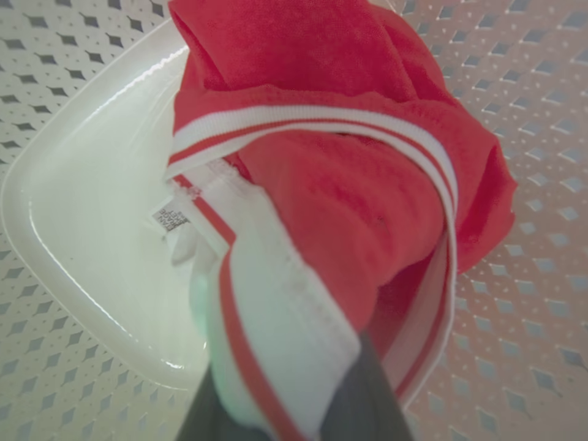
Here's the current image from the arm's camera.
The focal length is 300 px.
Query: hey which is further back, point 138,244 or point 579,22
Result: point 138,244
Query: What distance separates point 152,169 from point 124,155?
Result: 0.018 m
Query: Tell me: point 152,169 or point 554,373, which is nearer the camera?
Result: point 554,373
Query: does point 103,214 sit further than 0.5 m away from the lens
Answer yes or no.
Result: no
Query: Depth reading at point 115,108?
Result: 0.180 m
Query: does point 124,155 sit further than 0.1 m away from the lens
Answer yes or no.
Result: yes
